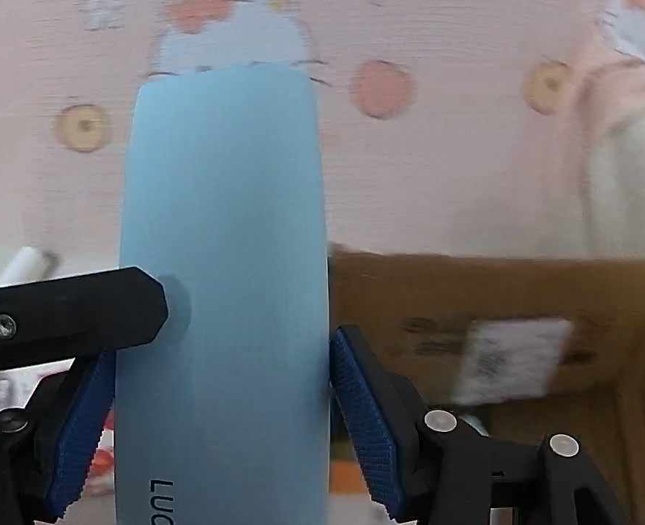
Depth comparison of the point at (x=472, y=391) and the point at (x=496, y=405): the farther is the point at (x=496, y=405).
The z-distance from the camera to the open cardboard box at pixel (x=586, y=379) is 13.4 in.
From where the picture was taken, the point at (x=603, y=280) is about 11.1 in away.
